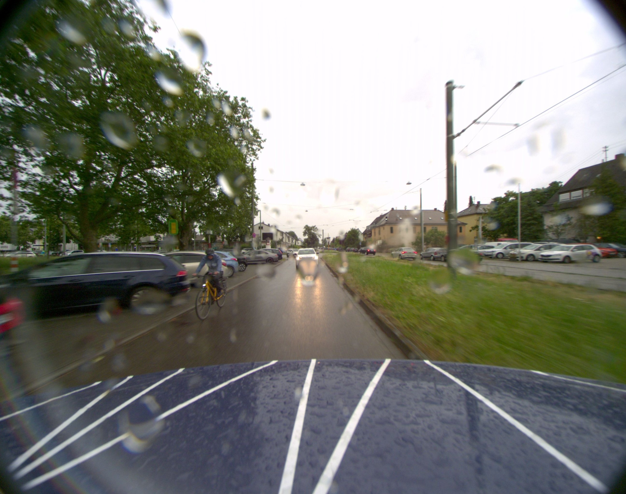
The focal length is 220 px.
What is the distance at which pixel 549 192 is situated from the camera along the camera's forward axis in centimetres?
3847

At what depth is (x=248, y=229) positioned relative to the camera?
193 ft

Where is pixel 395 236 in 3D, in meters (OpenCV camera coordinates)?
(19.30, -3.17, 52.43)

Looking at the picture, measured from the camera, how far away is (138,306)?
551 centimetres

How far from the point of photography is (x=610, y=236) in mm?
25808

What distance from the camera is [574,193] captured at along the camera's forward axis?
3220cm

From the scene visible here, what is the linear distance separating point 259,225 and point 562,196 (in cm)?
6605

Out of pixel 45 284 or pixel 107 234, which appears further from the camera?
pixel 107 234

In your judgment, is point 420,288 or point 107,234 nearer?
point 420,288

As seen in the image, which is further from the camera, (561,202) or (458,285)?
(561,202)

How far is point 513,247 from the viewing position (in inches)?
788

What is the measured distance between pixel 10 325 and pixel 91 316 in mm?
2267

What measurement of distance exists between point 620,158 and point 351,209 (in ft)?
132

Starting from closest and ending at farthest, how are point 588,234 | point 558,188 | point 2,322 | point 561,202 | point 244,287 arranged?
point 2,322 → point 244,287 → point 588,234 → point 561,202 → point 558,188

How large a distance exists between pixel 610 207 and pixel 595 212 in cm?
125

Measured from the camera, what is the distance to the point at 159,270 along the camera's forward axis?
230 inches

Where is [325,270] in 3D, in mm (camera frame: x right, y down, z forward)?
(763, 1440, 15146)

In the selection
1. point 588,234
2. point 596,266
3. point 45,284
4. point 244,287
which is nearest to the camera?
point 45,284

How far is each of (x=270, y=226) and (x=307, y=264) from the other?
2185 inches

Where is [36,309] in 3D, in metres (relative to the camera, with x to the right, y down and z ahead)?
(-5.77, 1.24, 4.57)

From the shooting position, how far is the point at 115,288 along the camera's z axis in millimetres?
5248

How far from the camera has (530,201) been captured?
33266 mm

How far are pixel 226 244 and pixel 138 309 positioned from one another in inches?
2515
